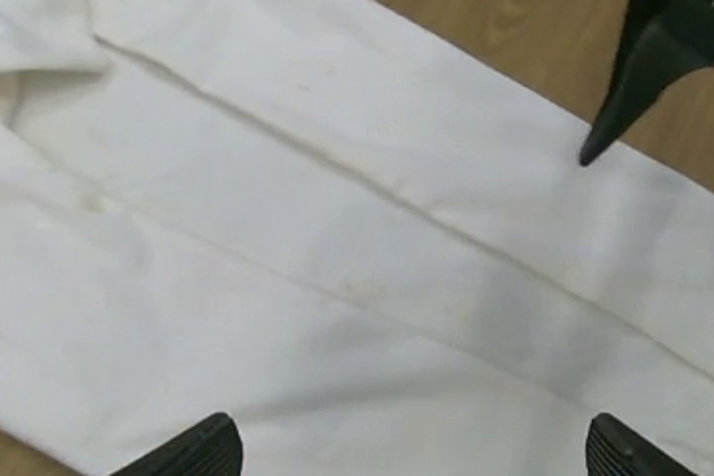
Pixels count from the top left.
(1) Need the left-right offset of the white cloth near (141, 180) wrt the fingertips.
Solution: 0.130 meters left
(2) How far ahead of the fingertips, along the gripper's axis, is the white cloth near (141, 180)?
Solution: 0.196 meters
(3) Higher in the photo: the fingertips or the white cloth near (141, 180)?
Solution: the white cloth near (141, 180)
